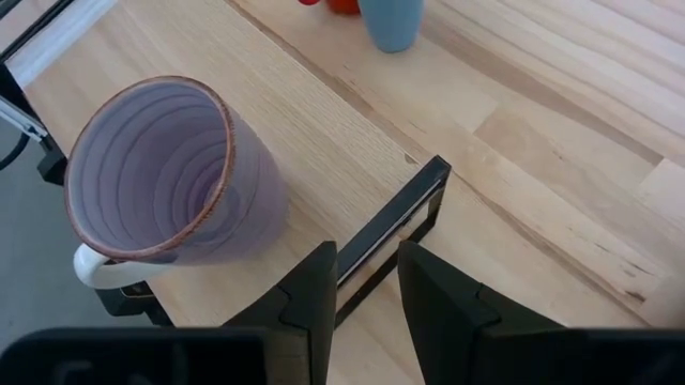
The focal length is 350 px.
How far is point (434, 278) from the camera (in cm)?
7.8
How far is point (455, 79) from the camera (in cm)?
40.0
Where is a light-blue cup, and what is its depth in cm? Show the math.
Pixel: (393, 30)
Edges: (366, 26), (419, 26)
Size in the image = 419 - 366 = 53 px
Actual size ≈ 6.1 cm
Depth = focal length × actual size / size in the image = 350 × 6.1 / 53 = 40.3 cm
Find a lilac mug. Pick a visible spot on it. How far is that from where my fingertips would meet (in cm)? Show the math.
Where the fingertips would meet: pixel (374, 253), depth ≈ 10.9 cm
Lilac mug: pixel (177, 199), depth ≈ 21.2 cm
Forward = object depth - fingertip depth = 21.2 - 10.9 = 10.3 cm
Right of the fingertips ≈ -11.1 cm
Down from the fingertips ≈ -1.5 cm
Distance = √(forward² + right² + down²) = √(10.3² + (-11.1)² + (-1.5)²) = 15.2 cm
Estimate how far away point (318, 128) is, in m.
0.25
